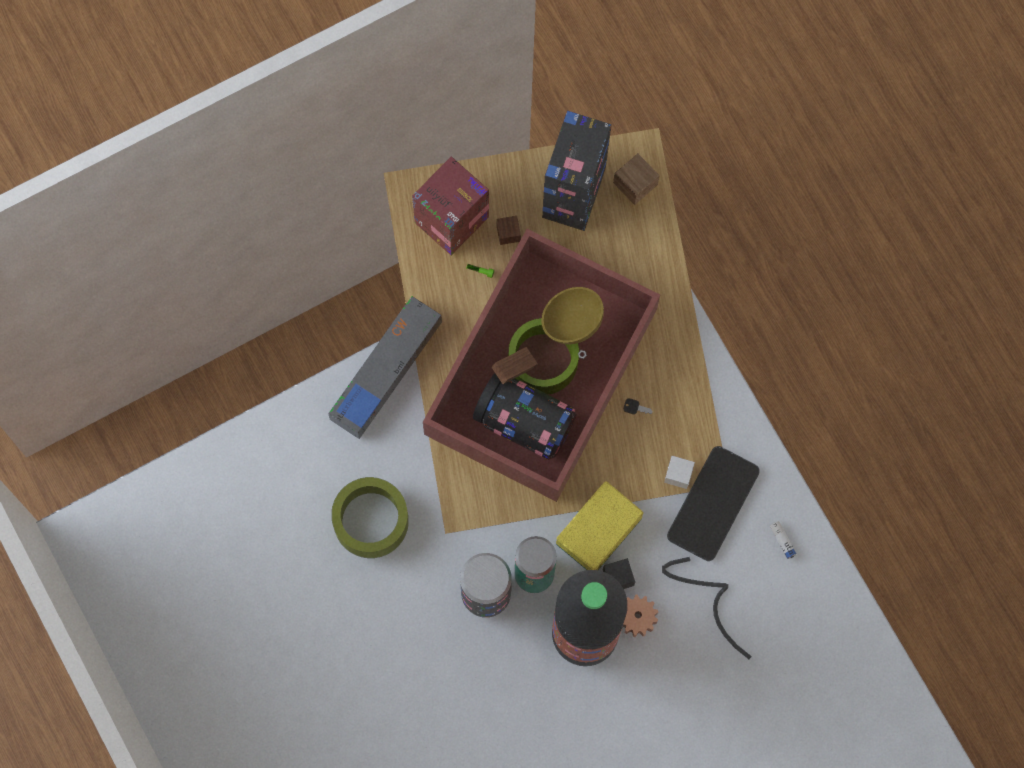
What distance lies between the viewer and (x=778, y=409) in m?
4.260

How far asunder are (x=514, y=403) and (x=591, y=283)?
22.8 centimetres

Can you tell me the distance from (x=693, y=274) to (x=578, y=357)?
3.202 ft

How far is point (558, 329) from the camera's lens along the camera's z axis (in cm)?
338.2

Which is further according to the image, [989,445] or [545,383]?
[989,445]

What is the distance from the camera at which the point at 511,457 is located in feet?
11.133

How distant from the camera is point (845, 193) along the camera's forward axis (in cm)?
435.4

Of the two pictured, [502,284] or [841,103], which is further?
[841,103]

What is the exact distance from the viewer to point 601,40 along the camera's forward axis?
441.9 centimetres

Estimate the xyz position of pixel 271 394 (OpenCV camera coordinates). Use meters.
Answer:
(-0.404, 0.018, 4.260)

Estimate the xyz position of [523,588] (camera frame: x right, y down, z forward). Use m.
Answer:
(0.015, 0.269, 3.339)

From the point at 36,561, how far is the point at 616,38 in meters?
1.767

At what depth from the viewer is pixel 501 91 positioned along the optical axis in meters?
3.791

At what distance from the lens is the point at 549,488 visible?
3.324 metres

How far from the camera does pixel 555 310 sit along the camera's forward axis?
339.0 centimetres

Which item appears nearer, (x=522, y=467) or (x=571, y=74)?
(x=522, y=467)

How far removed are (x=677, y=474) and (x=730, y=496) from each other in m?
0.080
